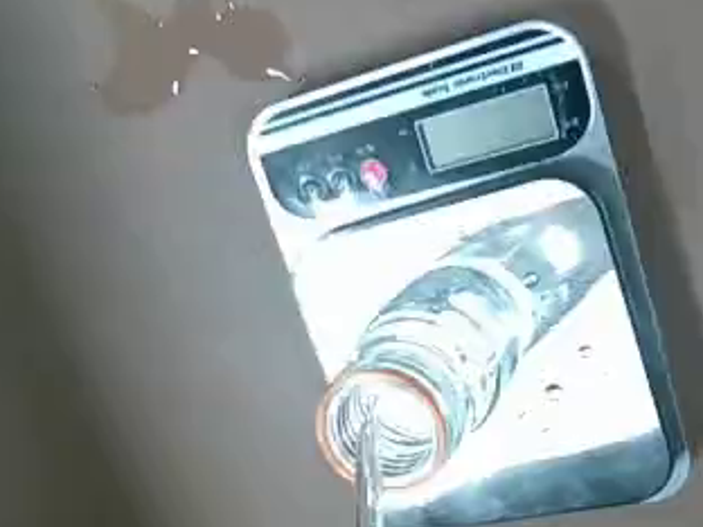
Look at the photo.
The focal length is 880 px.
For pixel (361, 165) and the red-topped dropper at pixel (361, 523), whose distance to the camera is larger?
pixel (361, 165)

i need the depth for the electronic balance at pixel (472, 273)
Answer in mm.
336

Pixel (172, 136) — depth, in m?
0.412

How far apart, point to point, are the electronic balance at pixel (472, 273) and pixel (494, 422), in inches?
2.7

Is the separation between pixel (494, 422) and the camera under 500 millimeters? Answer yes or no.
yes

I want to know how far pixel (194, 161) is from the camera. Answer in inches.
16.2

